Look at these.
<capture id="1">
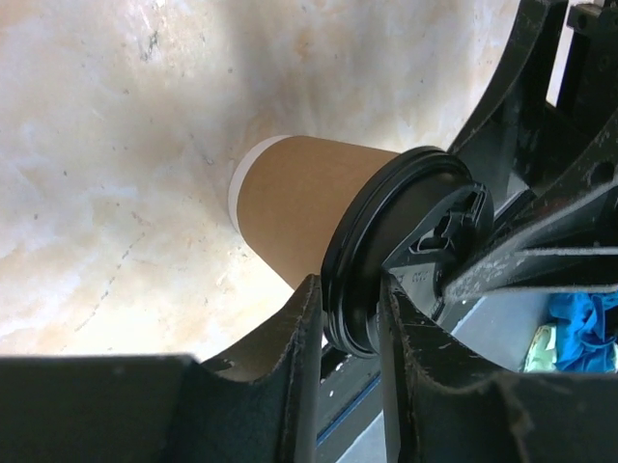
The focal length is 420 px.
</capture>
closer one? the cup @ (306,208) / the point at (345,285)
The point at (345,285).
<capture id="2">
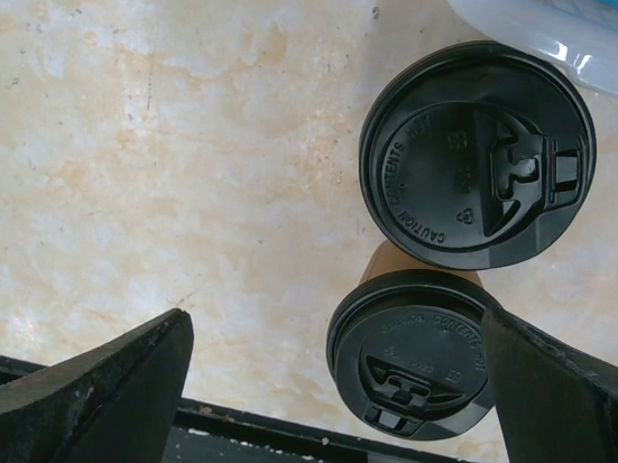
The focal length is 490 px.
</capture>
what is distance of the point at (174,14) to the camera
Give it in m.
About 0.274m.
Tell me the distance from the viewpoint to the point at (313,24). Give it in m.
About 0.260m.
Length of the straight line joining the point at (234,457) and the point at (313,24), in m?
About 0.347m.
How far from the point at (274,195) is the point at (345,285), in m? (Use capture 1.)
About 0.058m.
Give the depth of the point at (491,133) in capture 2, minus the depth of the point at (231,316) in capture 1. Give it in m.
-0.073m.
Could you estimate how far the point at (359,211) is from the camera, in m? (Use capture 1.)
About 0.137m.
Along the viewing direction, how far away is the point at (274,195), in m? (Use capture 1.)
About 0.178m.
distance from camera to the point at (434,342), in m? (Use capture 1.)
About 0.085m.
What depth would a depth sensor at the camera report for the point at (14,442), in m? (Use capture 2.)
About 0.071m.
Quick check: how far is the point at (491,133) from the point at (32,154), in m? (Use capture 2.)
About 0.293m.
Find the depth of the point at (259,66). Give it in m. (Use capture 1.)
About 0.192m.
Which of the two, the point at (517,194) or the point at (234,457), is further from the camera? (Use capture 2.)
The point at (234,457).
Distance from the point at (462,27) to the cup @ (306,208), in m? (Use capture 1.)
About 0.206m.
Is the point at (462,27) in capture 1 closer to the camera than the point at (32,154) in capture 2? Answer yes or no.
Yes.
